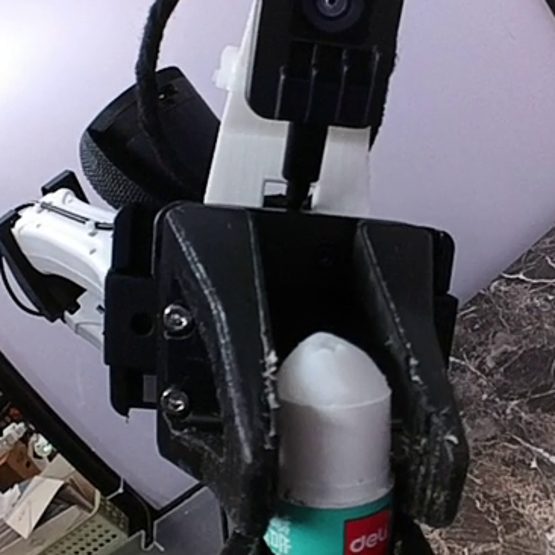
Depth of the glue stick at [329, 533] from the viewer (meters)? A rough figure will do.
0.07 m
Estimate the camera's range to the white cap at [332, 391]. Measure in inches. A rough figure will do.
3 in
